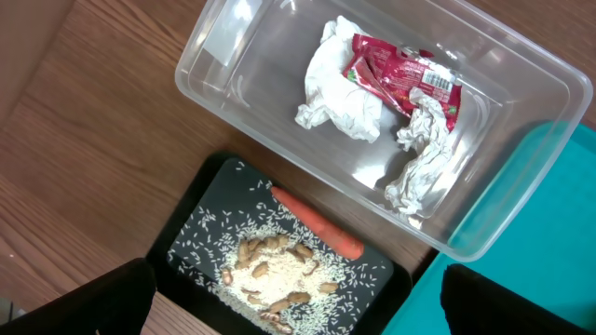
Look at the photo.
Is it the black tray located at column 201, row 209 or the carrot that's closer to the gripper fingers? Answer: the carrot
What side-to-side motion aligns the claw with the red wrapper? Answer: right 4.3 inches
How far away from the viewer does the red wrapper sit? Answer: around 12.3 inches
